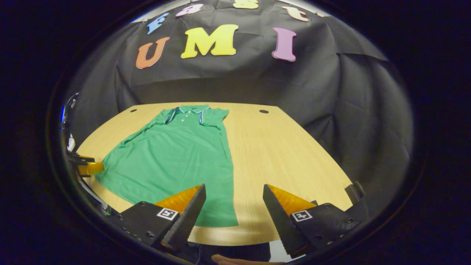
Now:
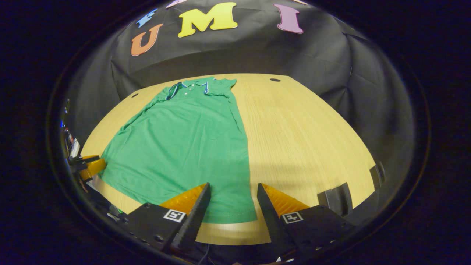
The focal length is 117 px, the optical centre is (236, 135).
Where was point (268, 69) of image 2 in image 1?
[259, 99]
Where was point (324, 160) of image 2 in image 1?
[298, 183]
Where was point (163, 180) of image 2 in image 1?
[162, 193]
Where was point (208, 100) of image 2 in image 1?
[202, 130]
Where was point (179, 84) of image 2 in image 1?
[177, 109]
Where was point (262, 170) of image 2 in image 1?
[243, 190]
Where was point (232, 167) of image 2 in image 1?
[219, 187]
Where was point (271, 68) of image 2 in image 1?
[262, 98]
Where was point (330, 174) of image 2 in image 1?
[303, 195]
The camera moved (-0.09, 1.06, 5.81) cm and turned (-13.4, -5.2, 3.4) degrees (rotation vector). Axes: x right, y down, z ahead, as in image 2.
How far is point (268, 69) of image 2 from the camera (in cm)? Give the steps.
In image 1: (259, 99)
Lens distortion: too large to triangulate
Estimated depth ≈ 56.1 cm
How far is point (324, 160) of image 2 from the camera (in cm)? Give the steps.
In image 1: (298, 183)
Lens distortion: too large to triangulate
Estimated depth ≈ 18.0 cm
